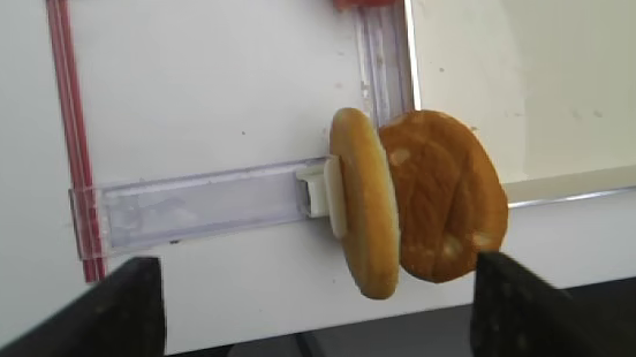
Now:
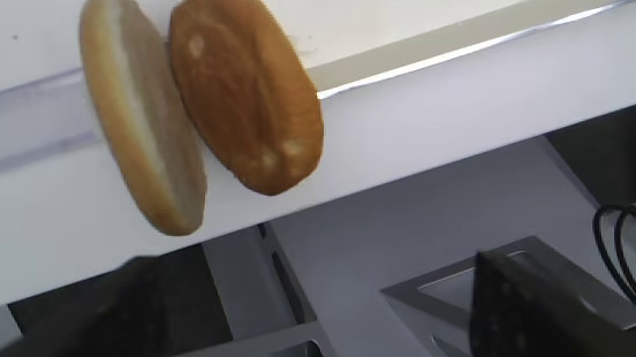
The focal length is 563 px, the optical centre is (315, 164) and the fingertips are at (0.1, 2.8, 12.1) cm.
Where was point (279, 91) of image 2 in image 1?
[481, 195]
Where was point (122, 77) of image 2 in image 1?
[384, 165]
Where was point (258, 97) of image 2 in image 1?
[458, 197]
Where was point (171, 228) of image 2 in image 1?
[378, 290]
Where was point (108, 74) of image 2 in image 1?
[376, 160]
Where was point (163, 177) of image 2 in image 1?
[396, 243]
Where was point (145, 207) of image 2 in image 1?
[377, 264]
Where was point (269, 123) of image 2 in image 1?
[463, 218]
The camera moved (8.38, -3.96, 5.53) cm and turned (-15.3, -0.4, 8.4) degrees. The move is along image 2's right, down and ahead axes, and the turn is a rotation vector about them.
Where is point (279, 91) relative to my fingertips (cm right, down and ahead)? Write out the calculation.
In image 1: (481, 195)
Lens distortion: small
Without the rotation = (481, 195) rotated by (15.3, 0.4, -8.4) degrees = (481, 17)
Parallax in x = 481 − 279 = 202 px
Pixels from centre = 481 − 315 = 166 px
Depth = (focal length × move right − pixels from centre × move ahead) ÷ parallax = (563 × 8.38 − 166 × 5.53) ÷ 202 = (4717.94 − 917.98) ÷ 202 = 3799.96 ÷ 202 = 18.8 cm
Right of the camera = (x − centre x) × depth ÷ focal length = (279 − 315) × 18.8 ÷ 563 = -1.2 cm
Down from the camera = (y − centre y) × depth ÷ focal length = (91 − 164) × 18.8 ÷ 563 = -2.4 cm
From the fingertips = (right, down, depth) − fingertips = (-1.2, -2.4, 18.8) − (0.1, 2.8, 12.1) = (-1.3, -5.2, 6.7) cm
Between the fingers? no
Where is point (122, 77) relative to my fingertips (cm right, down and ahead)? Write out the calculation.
In image 1: (384, 165)
Lens distortion: small
Without the rotation = (384, 165) rotated by (15.3, 0.4, -8.4) degrees = (379, 1)
Parallax in x = 379 − 122 = 257 px
Pixels from centre = 379 − 315 = 64 px
Depth = (focal length × move right − pixels from centre × move ahead) ÷ parallax = (563 × 8.38 − 64 × 5.53) ÷ 257 = (4717.94 − 353.92) ÷ 257 = 4364.02 ÷ 257 = 17.0 cm
Right of the camera = (x − centre x) × depth ÷ focal length = (122 − 315) × 17.0 ÷ 563 = -5.8 cm
Down from the camera = (y − centre y) × depth ÷ focal length = (77 − 164) × 17.0 ÷ 563 = -2.6 cm
From the fingertips = (right, down, depth) − fingertips = (-5.8, -2.6, 17.0) − (0.1, 2.8, 12.1) = (-5.9, -5.4, 4.9) cm
Between the fingers? no
